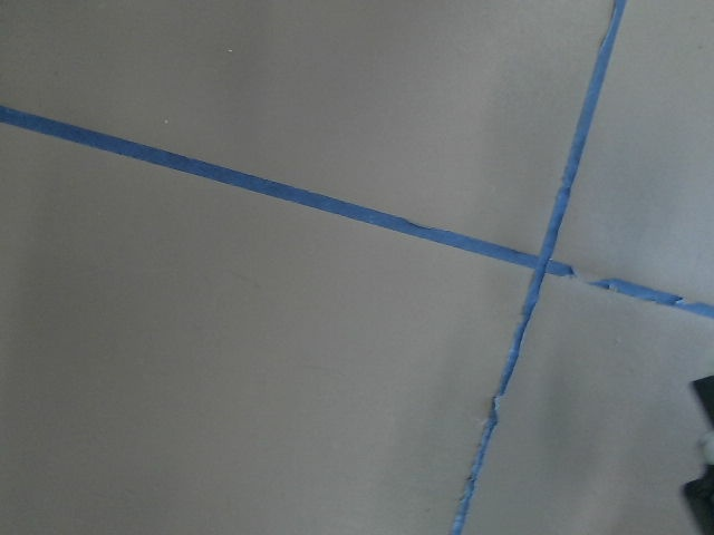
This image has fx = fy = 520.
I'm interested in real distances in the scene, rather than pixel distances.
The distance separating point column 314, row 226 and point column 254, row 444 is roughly 16.3 centimeters.
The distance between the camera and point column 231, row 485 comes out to 37.6 centimeters.
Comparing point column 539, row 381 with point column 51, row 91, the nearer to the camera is point column 51, row 91.
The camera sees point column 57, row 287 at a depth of 34.1 centimeters.
